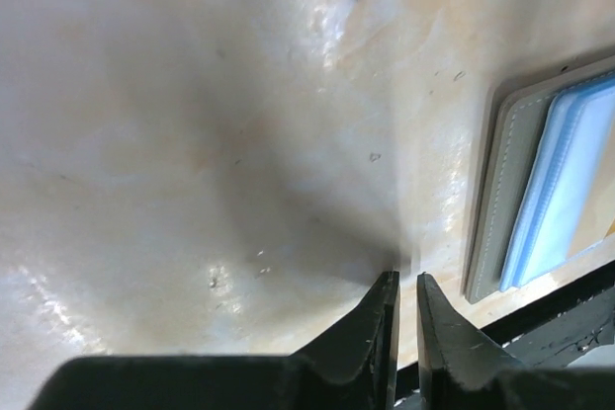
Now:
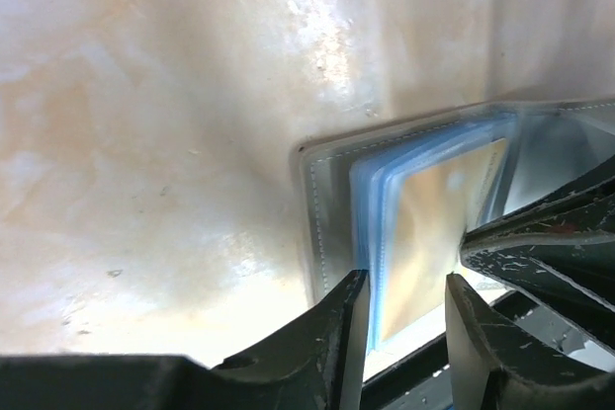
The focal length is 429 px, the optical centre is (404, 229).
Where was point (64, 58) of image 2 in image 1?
out of view
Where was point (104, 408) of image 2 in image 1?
on the gripper
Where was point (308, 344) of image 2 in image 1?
on the gripper
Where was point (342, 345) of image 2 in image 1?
on the gripper
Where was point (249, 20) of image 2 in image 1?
out of view
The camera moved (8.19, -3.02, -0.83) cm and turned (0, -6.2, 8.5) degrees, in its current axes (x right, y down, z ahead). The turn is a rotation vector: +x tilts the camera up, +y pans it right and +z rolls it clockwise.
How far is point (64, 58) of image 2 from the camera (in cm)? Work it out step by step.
Same point in image 1: out of view, so can't triangulate
Estimated depth ≈ 8.5 cm
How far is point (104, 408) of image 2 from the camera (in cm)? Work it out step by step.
Same point in image 1: it moves with the camera, so can't triangulate
Estimated depth ≈ 3.1 cm
